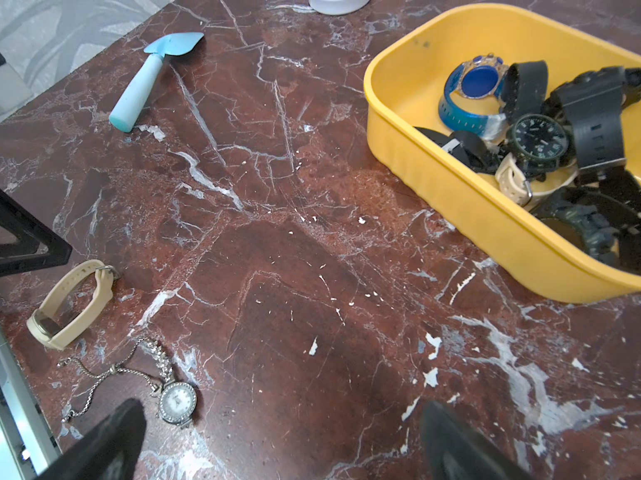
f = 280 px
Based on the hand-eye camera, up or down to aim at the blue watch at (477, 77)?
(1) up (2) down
1

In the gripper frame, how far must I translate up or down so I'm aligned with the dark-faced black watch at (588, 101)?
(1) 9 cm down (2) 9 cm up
2

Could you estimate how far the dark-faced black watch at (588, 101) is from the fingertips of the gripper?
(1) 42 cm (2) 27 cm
2

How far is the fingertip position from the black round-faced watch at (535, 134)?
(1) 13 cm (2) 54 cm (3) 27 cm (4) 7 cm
3

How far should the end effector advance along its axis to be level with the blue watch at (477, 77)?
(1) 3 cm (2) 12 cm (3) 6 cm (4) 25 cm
4

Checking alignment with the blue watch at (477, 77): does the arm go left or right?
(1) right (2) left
1

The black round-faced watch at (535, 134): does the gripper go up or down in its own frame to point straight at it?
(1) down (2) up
2

